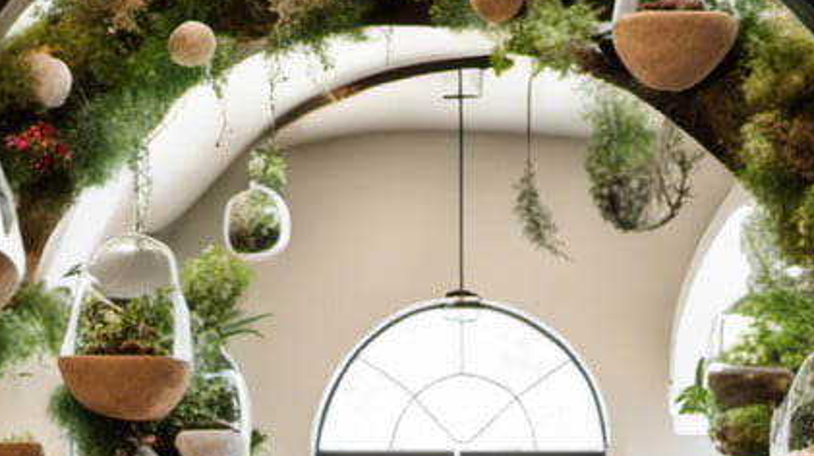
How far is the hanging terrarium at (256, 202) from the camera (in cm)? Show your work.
Edges: (258, 147), (258, 261)
Actual span ≈ 34.4 cm
Span in the image = 261 − 147 = 114 px
Focal length ≈ 2200 px
Distance = focal length × actual span ÷ span in the image = 2200 × 34.4 ÷ 114 = 663.9 cm
